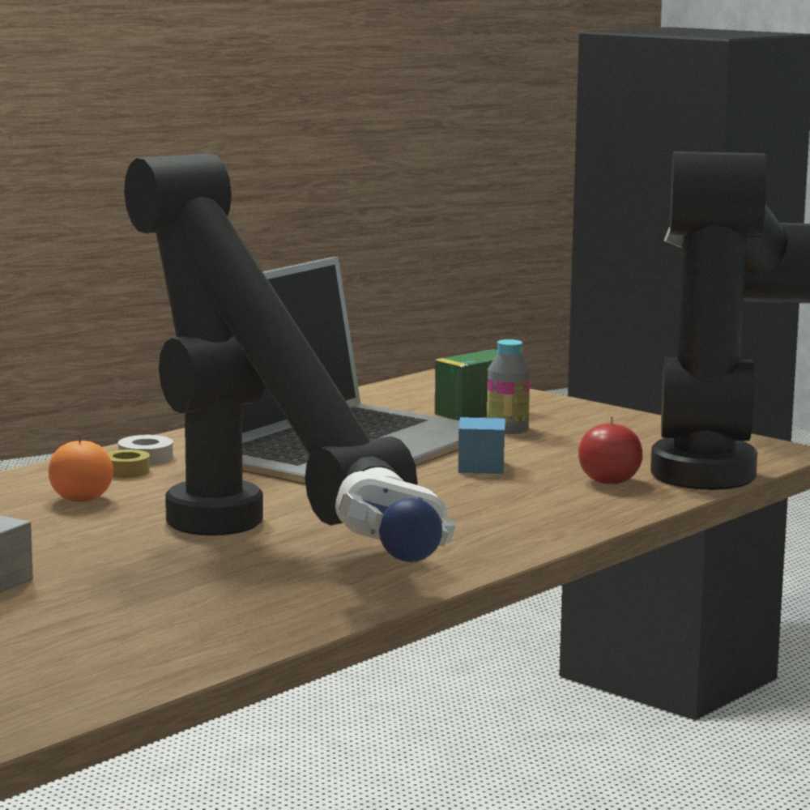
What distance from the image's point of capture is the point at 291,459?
2233mm

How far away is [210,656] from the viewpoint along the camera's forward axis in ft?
5.46

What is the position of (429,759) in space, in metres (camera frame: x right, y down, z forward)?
(0.043, 0.620, 3.419)

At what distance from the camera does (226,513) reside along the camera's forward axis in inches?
78.20

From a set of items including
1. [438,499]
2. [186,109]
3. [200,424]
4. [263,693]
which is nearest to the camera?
[263,693]

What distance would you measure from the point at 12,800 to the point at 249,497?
144.3 centimetres

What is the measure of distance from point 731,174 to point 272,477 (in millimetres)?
608

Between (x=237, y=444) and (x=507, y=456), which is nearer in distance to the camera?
(x=237, y=444)

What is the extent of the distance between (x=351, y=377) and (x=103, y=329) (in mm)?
2979

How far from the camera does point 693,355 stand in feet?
7.11

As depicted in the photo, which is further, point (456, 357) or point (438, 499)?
point (456, 357)

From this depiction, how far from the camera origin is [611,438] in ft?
7.10

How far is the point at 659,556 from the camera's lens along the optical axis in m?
3.59

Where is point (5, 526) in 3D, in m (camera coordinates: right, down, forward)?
(-0.373, 0.114, 1.822)

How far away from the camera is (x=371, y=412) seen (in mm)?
2454

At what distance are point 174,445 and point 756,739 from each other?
1591 millimetres

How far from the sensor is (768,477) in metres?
2.23
